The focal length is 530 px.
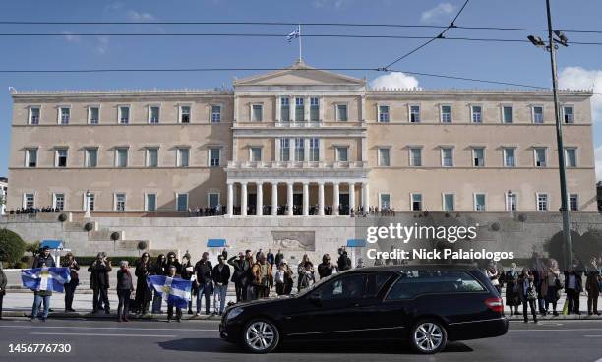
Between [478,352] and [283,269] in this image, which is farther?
[283,269]

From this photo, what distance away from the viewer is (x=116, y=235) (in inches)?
1576

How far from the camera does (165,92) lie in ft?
174

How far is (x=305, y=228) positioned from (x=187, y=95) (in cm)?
2017

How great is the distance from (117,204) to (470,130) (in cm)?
3556

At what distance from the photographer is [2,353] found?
8531 millimetres

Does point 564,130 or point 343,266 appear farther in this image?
point 564,130

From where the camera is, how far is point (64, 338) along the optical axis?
33.6 feet

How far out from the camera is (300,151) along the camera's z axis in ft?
167

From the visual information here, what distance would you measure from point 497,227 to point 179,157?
30.2 metres

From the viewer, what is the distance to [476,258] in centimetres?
2670

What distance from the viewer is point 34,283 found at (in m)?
13.9

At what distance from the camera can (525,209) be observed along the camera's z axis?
50.8 m

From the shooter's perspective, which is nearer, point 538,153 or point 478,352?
point 478,352

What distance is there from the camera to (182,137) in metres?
52.4

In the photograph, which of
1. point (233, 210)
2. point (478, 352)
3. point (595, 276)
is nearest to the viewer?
point (478, 352)

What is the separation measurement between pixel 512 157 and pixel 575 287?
39.0 meters

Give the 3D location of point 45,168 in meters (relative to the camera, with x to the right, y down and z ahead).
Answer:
(-25.26, -1.22, 52.16)

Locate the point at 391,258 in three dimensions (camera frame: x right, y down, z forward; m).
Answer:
(4.53, 3.85, 26.27)

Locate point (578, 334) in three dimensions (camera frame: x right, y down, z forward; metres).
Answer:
(6.04, 3.35, 11.46)

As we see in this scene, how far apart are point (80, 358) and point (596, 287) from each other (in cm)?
1394

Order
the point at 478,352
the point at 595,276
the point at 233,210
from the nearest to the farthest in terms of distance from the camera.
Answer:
the point at 478,352 < the point at 595,276 < the point at 233,210

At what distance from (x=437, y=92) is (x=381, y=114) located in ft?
19.8
